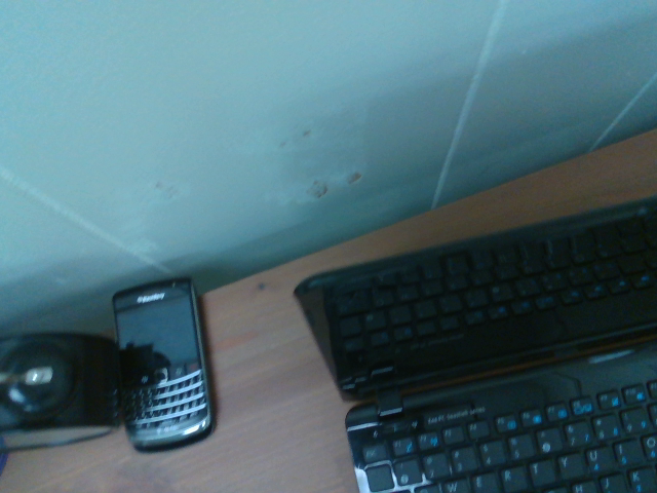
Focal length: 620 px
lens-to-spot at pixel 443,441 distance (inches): 14.3
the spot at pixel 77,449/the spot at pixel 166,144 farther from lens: spot at pixel 77,449
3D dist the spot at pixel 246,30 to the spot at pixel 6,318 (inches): 13.2
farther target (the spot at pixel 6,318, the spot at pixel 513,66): spot at pixel 6,318
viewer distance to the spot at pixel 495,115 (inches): 16.5
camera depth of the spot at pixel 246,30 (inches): 9.8
